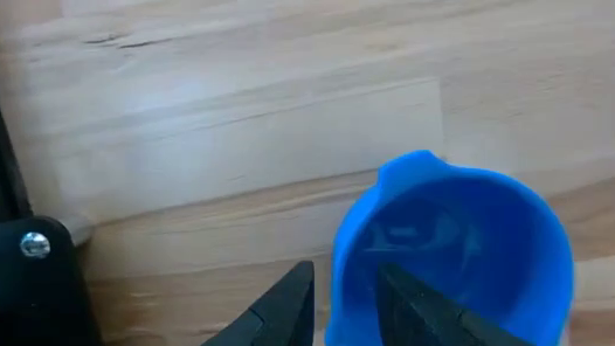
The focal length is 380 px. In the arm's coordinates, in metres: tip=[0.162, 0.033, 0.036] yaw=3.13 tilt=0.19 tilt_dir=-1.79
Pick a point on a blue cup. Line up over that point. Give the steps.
Blue cup: pixel (450, 221)
Where the gripper would land: (334, 239)
Gap right in the picture ~ 0.044 m
Gap up in the picture ~ 0.010 m
Picture right, in the arm's axes = (cos(yaw), sin(yaw)) = (cos(3.13), sin(3.13)) = (-1.000, 0.012)
Picture up, in the arm's axes = (-sin(yaw), cos(yaw)) = (-0.012, -1.000)
Move = gap right * picture right + gap up * picture up = 0.044 * (-1.000, 0.012) + 0.010 * (-0.012, -1.000) = (-0.044, -0.009) m
Target = tip + move = (0.162, 0.033) + (-0.044, -0.009) = (0.118, 0.024) m
Length of the move = sqrt((-0.044)**2 + (-0.009)**2) = 0.045 m
Already lined up (within 0.02 m)? 0.045 >= 0.02, so no
